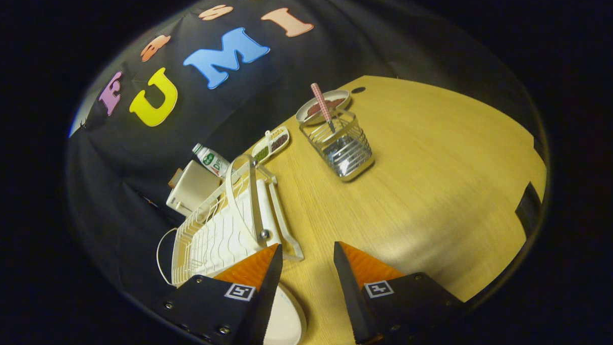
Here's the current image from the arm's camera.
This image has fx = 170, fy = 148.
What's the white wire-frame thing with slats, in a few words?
A white dish rack.
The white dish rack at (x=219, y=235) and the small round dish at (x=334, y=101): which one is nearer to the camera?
The white dish rack
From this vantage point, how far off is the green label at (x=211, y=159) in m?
0.449m
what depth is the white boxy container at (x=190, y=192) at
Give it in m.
0.410m
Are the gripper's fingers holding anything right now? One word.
No
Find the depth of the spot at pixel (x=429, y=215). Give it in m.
0.153m
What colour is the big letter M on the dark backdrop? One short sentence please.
The letter M is blue.
